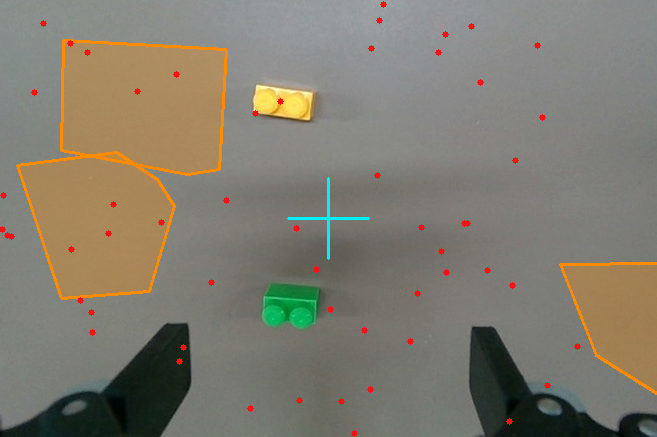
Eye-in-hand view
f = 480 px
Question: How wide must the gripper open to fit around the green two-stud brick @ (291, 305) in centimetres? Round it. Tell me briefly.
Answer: 4 cm wide.

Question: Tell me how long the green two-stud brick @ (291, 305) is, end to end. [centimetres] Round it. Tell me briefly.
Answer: About 7 cm.

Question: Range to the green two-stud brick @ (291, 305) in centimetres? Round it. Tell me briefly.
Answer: 55 cm.

